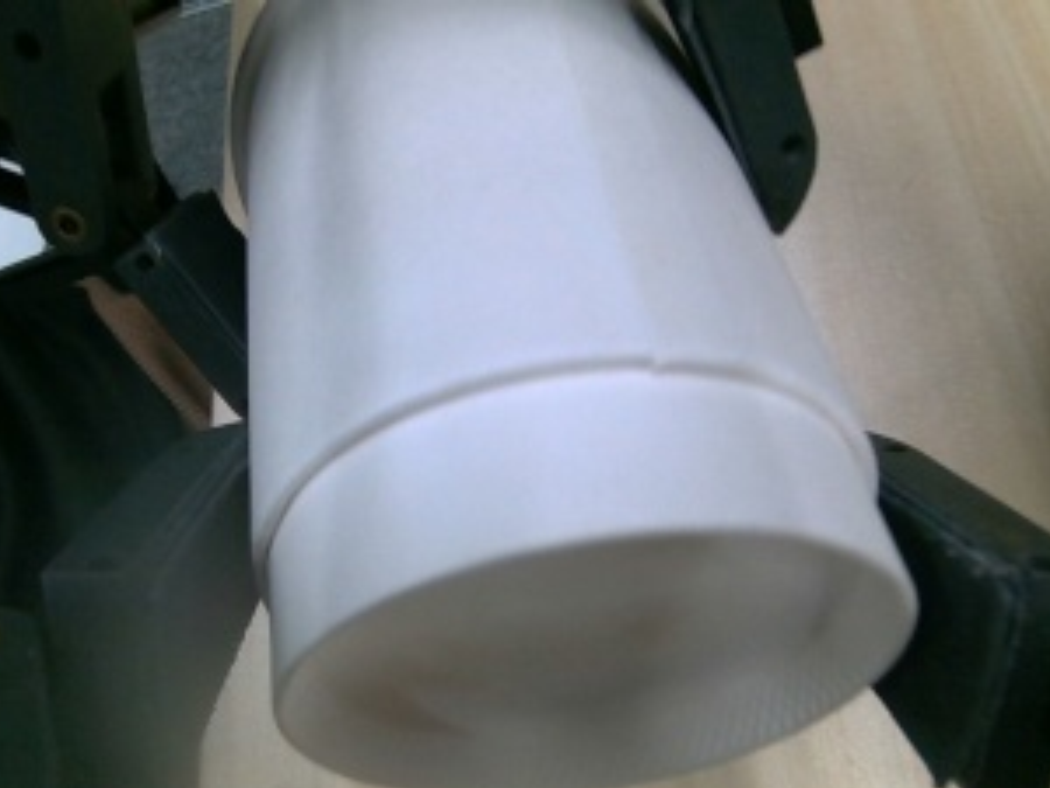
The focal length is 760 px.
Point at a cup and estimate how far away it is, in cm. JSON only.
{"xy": [544, 436], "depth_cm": 5.4}
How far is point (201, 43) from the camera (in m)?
1.149
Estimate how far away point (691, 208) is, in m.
0.068
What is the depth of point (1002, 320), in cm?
16.4
